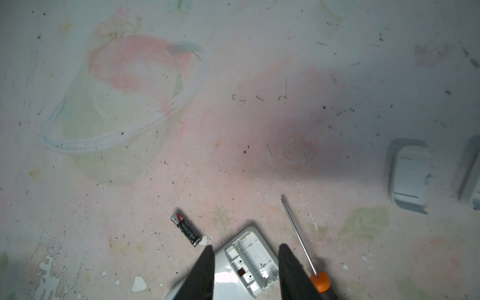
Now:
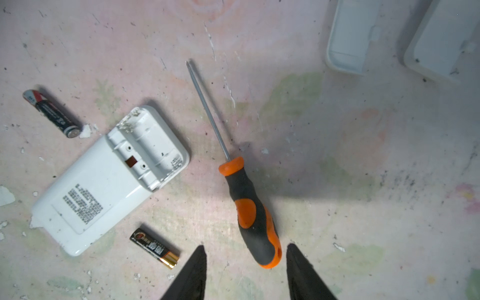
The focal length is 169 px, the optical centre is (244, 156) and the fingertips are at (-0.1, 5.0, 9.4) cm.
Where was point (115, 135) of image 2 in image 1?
[232, 252]
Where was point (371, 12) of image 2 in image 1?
[424, 164]
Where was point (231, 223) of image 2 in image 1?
out of view
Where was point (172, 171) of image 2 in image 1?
[270, 281]
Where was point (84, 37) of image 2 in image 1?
[210, 178]
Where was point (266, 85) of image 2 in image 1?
[342, 214]
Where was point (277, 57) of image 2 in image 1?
[349, 195]
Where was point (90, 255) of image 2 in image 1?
out of view
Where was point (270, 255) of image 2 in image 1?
out of view
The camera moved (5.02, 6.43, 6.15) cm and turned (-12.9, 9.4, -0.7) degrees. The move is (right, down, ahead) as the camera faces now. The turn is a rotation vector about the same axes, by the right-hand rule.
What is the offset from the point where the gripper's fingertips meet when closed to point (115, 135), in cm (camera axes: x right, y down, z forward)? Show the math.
In image 1: (232, 252)
Lens distortion: small
Corrected for the turn = (232, 252) rotated by (12.9, -9.4, 0.7) degrees = (205, 208)
Disparity in x = 205 - 115 = 90 px
Pixels from centre = 205 - 244 = -39 px
Depth = (focal length × move right - pixels from centre × move ahead) / disparity = (169 × 5.02 - (-39) × 6.15) / 90 = (848.38 - (-239.85)) / 90 = 1088.23 / 90 = 12.1 cm
Right of the camera = (x - centre x) × depth / focal length = (115 - 244) × 12.1 / 169 = -9.2 cm
Down from the camera = (y - centre y) × depth / focal length = (135 - 156) × 12.1 / 169 = -1.5 cm
Offset = (right, down, depth) - fingertips = (-9.2, -1.5, 12.1) - (-0.1, 5.0, 9.4) = (-9.1, -6.5, 2.7) cm
Would closing now pinch that exact spot? no
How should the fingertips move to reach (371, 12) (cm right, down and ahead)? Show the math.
In image 1: (424, 164)
Lens distortion: small
Corrected for the turn = (424, 164) rotated by (12.9, -9.4, 0.7) degrees = (375, 129)
Disparity in y = 129 - 12 = 117 px
Pixels from centre = 129 - 156 = -27 px
Depth = (focal length × move down - pixels from centre × move ahead) / disparity = (169 × 6.43 - (-27) × 6.15) / 117 = (1086.67 - (-166.05)) / 117 = 1252.72 / 117 = 10.7 cm
Right of the camera ≈ 8.0 cm
Down from the camera ≈ -8.6 cm
Offset = (right, down, depth) - fingertips = (8.0, -8.6, 10.7) - (-0.1, 5.0, 9.4) = (8.1, -13.6, 1.3) cm
Would closing now pinch that exact spot? no
